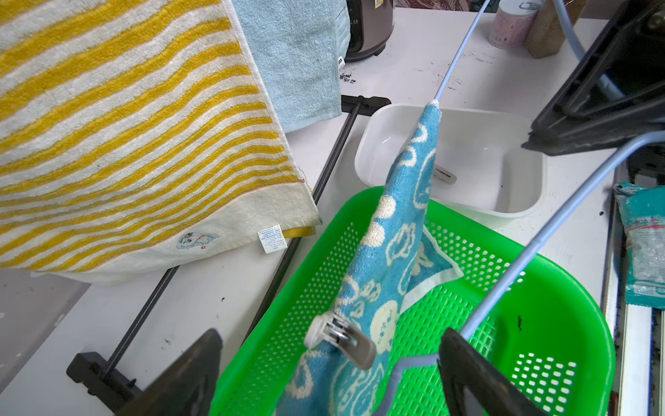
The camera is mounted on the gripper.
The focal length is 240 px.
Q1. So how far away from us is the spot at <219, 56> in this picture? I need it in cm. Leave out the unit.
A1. 17.7

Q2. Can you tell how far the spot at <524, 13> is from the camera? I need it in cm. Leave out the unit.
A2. 45.0

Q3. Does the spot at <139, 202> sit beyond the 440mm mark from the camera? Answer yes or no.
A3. No

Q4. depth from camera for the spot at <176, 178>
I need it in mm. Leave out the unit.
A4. 232

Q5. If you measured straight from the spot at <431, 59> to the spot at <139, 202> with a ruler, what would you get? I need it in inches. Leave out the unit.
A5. 23.2

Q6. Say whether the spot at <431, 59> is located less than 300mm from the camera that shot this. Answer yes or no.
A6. No

